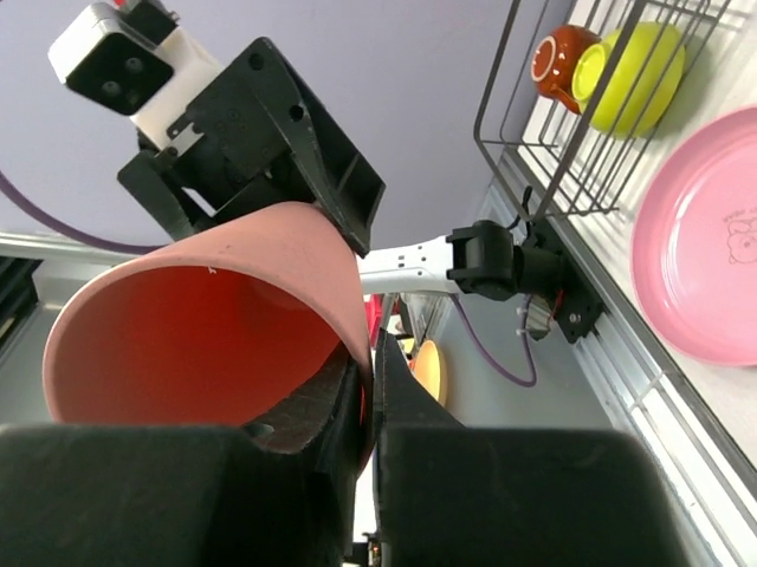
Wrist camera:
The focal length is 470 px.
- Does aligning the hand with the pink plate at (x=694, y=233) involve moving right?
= Yes
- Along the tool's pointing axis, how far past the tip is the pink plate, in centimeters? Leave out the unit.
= 21.4
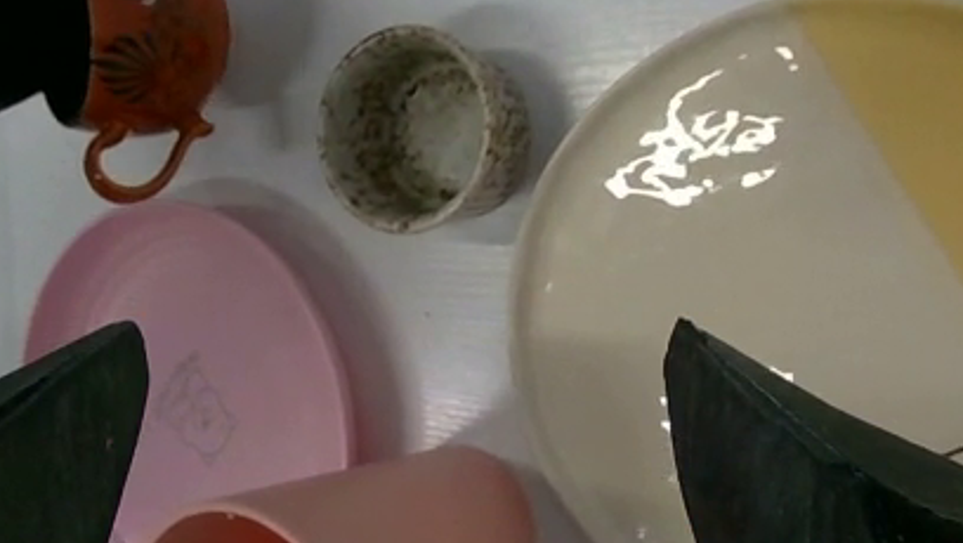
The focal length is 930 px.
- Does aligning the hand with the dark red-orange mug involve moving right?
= No
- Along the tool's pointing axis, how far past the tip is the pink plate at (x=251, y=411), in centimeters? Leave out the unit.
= 11.8
